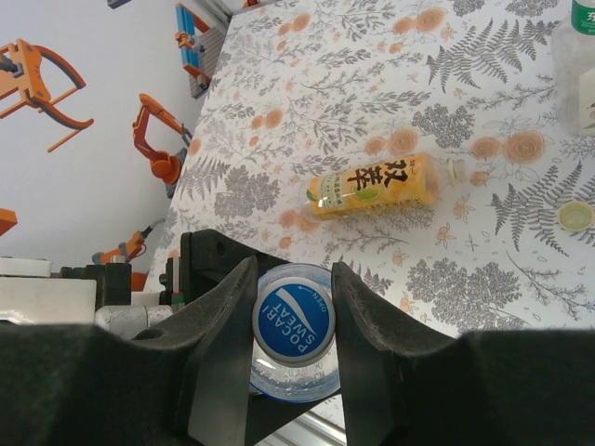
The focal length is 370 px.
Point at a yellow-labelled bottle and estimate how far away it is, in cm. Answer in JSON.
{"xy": [372, 186], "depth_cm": 44.4}
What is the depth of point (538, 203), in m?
0.391
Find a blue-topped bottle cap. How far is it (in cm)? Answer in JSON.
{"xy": [294, 322], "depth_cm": 12.3}
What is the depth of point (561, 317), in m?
0.353
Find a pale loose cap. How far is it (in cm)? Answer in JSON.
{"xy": [575, 216], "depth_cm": 36.8}
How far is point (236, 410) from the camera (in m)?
0.098
